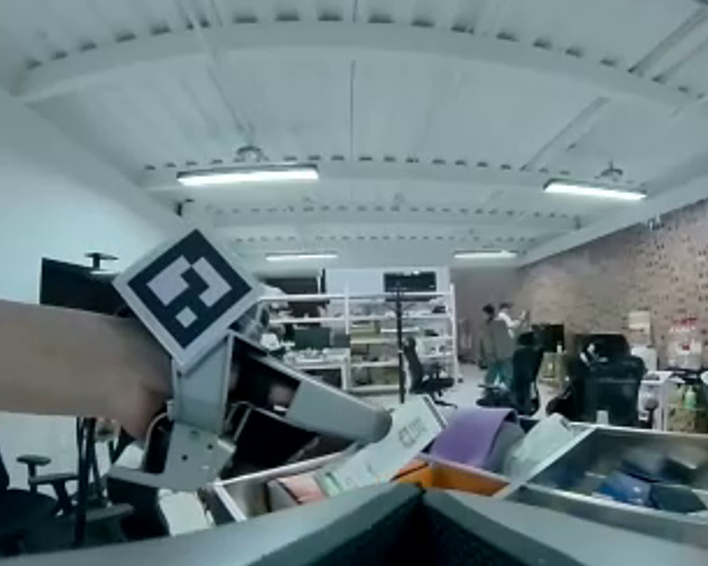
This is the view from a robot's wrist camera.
The estimated depth of the spot at (224, 128) from the camera is 10 ft.
Of the spot at (344, 323) and the spot at (210, 93), the one sitting further away is the spot at (344, 323).
The straight-line distance between the spot at (453, 105) and the spot at (316, 28) is 4 ft.
Measured from the camera, the spot at (316, 28) is 6 ft away.
The distance between the lens and the spot at (646, 147) is 8 ft.
Between the spot at (646, 147) and the spot at (224, 128), the distance is 13 ft.
